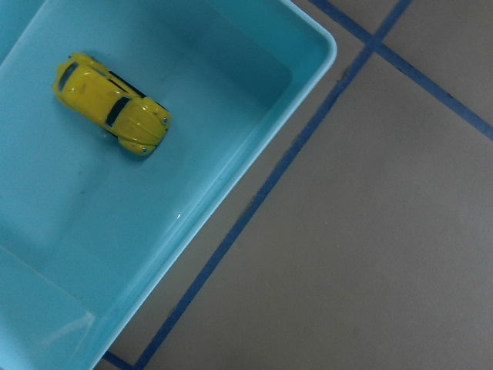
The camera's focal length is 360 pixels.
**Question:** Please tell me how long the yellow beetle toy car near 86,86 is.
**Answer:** 0.106 meters.

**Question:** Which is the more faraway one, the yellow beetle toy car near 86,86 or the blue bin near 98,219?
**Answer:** The blue bin.

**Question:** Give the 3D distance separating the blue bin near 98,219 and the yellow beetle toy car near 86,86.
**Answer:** 0.126 meters.

